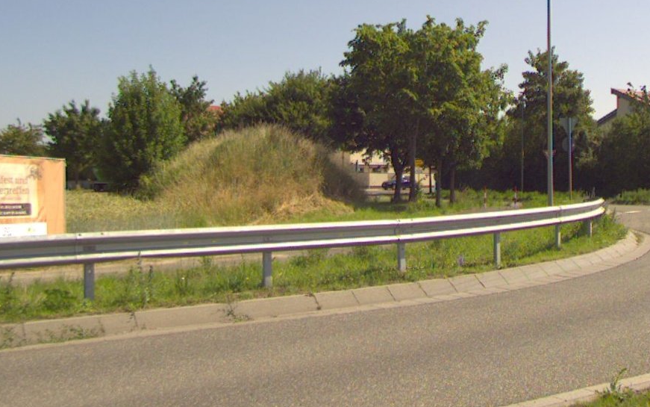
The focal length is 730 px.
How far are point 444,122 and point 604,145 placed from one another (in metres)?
26.6

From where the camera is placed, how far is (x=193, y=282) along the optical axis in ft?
28.7

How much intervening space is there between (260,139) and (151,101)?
58.3ft

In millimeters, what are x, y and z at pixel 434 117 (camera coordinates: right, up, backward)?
(4776, 3582, -31445)

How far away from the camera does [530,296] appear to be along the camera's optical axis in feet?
27.6

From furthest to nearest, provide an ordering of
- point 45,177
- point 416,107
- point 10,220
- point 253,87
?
point 253,87, point 416,107, point 45,177, point 10,220

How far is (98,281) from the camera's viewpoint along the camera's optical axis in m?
9.65

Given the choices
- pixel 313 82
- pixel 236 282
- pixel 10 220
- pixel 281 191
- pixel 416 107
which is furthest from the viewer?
pixel 313 82

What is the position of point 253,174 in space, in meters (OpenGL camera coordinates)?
(-2.42, 0.97, -25.41)

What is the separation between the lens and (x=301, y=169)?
88.2 ft

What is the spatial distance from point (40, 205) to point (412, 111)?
16650mm

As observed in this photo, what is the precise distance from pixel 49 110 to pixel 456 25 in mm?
48169

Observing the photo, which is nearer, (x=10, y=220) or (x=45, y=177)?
(x=10, y=220)

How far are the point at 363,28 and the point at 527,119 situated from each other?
113ft

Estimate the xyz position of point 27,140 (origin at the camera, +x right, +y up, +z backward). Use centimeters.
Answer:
(-2845, 593, -7224)

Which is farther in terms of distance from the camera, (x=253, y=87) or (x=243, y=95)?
(x=253, y=87)

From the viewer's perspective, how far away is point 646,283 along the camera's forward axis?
29.9ft

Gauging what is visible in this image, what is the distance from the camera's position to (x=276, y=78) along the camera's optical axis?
172 feet

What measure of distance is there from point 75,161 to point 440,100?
1964 inches

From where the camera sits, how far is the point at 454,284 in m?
9.56

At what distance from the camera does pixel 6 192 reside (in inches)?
576

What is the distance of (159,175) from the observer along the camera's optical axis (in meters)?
36.1

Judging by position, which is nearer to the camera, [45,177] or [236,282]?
[236,282]
